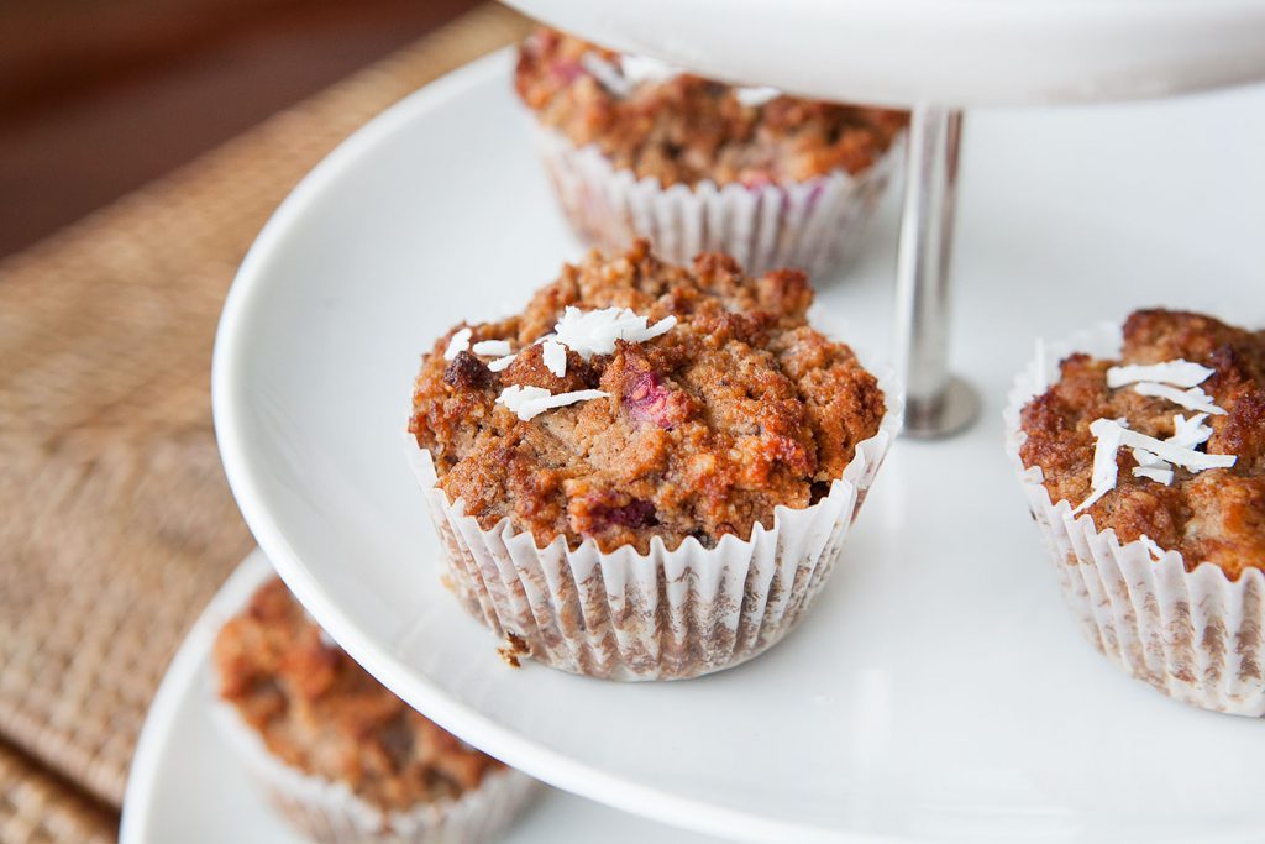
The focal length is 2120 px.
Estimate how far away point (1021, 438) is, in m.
0.327
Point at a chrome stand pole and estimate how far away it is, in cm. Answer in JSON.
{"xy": [929, 279], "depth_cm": 33.7}
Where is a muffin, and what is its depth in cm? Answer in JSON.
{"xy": [647, 465], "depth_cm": 30.4}
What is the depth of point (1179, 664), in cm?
30.9
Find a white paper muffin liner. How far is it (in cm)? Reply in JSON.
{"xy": [651, 587], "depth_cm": 31.0}
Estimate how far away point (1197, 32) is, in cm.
23.4
